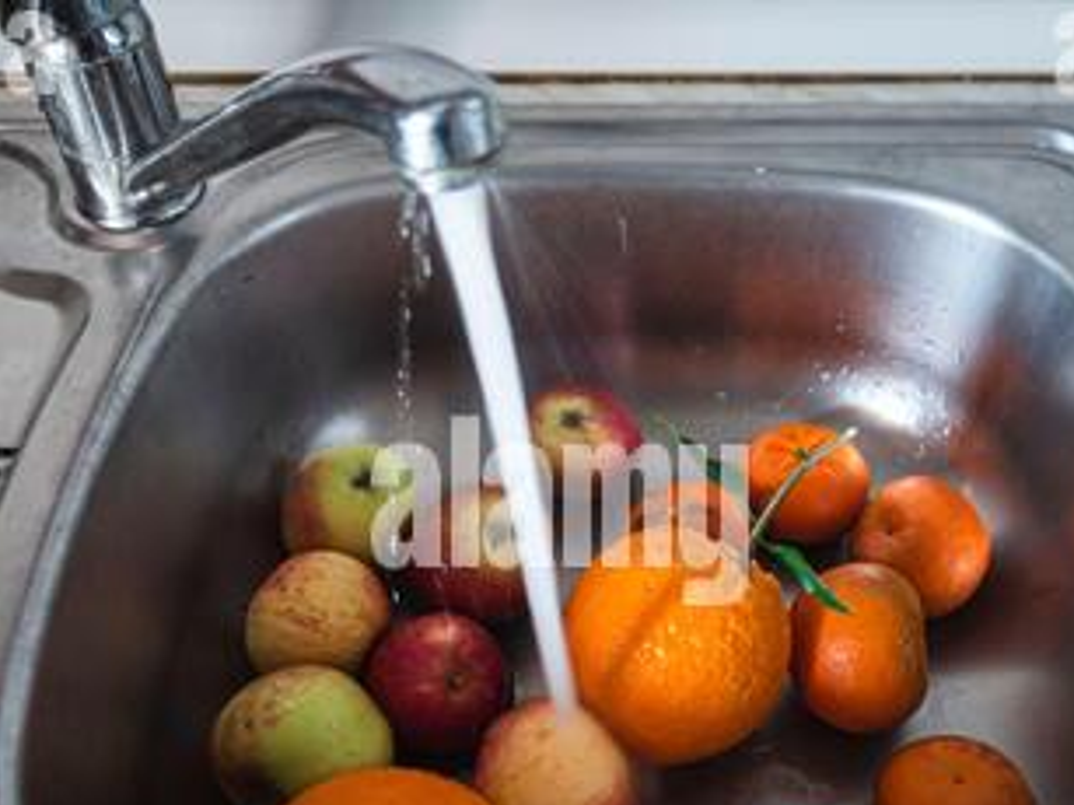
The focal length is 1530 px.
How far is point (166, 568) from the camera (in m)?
0.544
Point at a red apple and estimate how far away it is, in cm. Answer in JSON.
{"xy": [557, 782], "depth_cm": 48.1}
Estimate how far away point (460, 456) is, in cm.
63.8
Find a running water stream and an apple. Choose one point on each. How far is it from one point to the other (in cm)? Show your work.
Running water stream: at (509, 414), depth ≈ 48.5 cm
Apple: at (295, 736), depth ≈ 48.5 cm
Difference in the image plane ≈ 12.2 cm
Depth difference = 48.5 - 48.5 = 0.0 cm
Straight-line distance = √(difference in the image plane² + depth difference²) = √(12.2² + 0.0²) = 12.2 cm
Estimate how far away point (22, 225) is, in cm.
59.3
